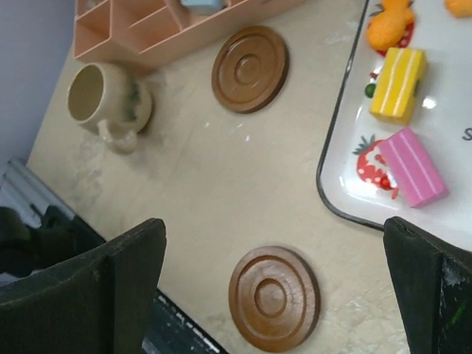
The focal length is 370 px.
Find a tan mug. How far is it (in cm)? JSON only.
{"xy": [110, 102], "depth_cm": 48.0}
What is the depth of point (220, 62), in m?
0.479
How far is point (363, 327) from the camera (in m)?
0.351
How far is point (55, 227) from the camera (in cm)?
62.2
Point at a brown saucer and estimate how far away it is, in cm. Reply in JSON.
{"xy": [273, 290], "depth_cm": 39.8}
